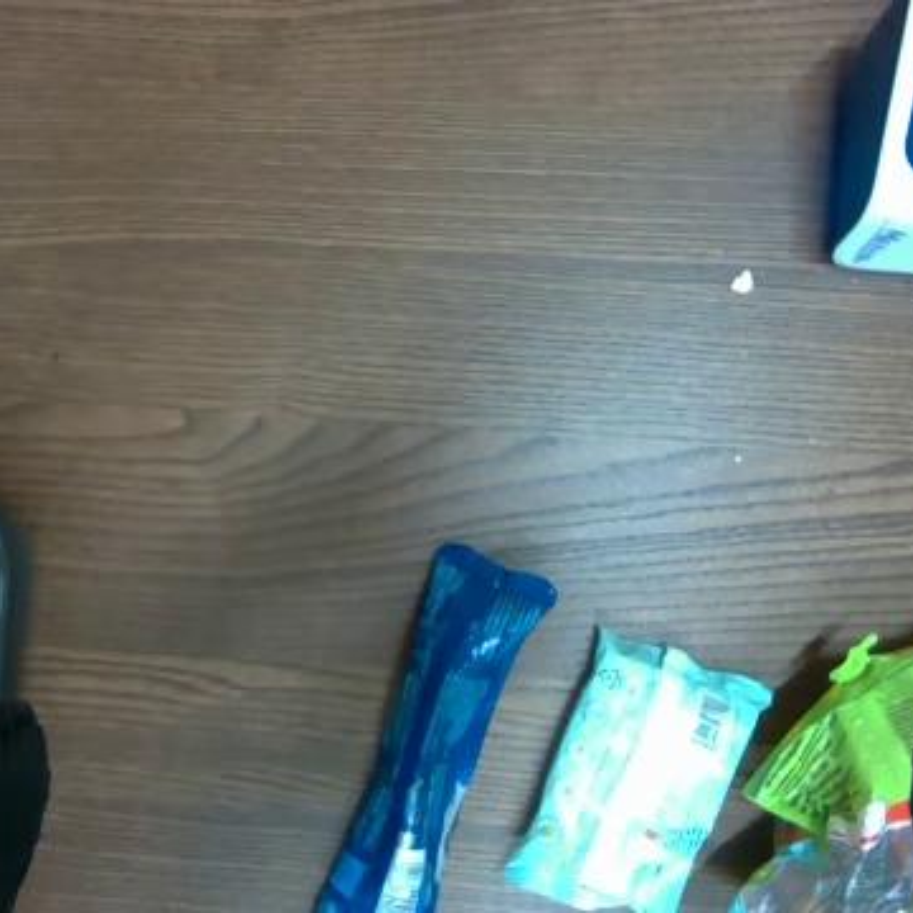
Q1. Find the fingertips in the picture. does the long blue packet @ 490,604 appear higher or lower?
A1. higher

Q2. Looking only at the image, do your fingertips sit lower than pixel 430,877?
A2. no

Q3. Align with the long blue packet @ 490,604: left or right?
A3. right

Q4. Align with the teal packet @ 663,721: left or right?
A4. right

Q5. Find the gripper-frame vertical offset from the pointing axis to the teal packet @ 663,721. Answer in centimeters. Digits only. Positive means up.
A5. -19.9

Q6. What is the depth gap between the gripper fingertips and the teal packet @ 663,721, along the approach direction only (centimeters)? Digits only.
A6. 21.2

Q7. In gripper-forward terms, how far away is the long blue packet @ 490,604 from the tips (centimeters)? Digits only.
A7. 23.8

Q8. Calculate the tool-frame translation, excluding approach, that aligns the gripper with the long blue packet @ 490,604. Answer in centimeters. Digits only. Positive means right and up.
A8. (1.0, -15.3)

